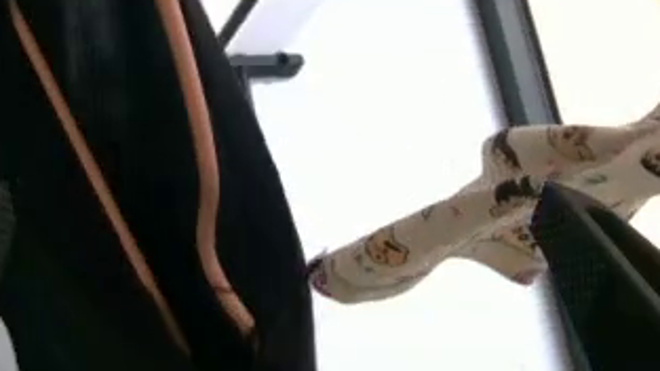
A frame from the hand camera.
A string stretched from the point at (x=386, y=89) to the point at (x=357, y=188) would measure twenty-three centimetres.
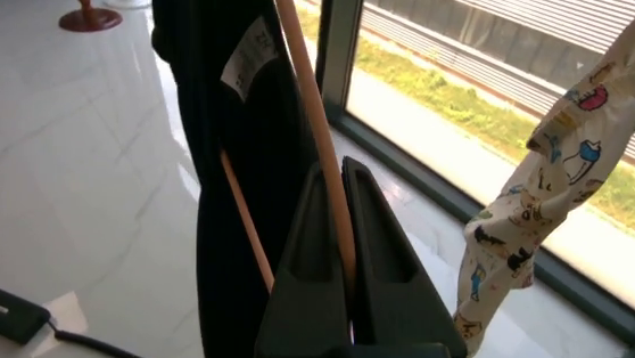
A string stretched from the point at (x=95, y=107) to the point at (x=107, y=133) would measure nineteen centimetres.
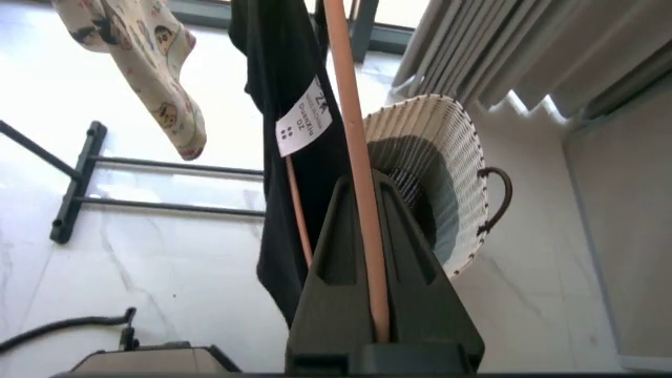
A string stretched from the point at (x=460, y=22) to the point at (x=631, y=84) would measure seventy-two centimetres.
